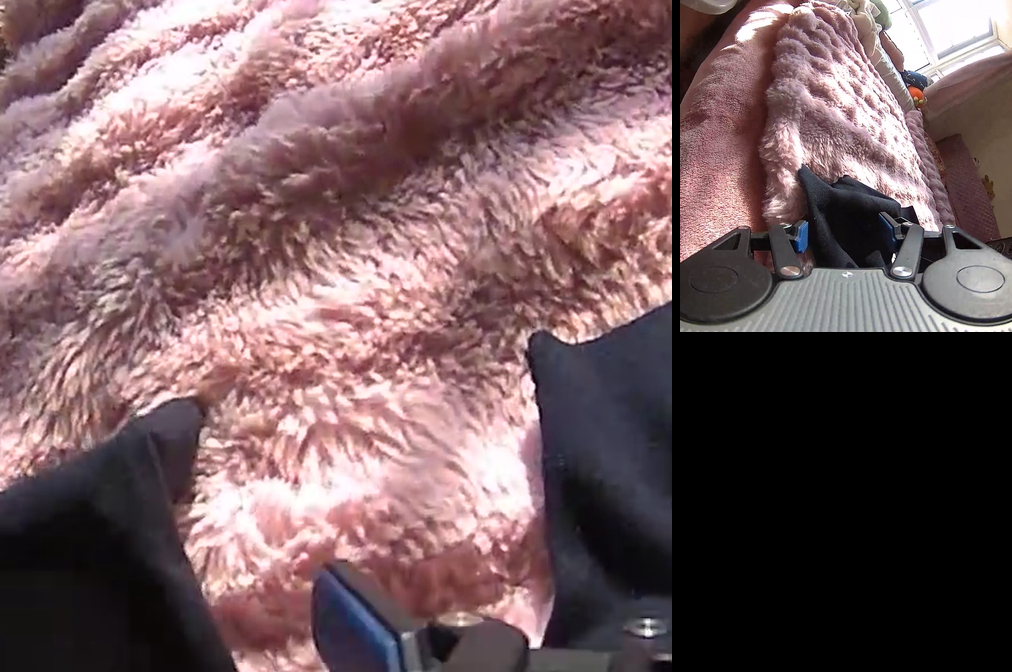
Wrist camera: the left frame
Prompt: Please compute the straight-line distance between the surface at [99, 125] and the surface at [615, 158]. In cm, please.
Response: 21.3 cm.

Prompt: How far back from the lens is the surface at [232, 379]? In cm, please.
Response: 23.1 cm.

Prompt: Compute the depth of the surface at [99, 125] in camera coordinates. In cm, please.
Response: 33.8 cm.

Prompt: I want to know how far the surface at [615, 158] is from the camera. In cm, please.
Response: 21.9 cm.

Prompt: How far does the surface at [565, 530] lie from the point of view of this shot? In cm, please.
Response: 16.7 cm.

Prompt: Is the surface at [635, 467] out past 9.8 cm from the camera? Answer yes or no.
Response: Yes.

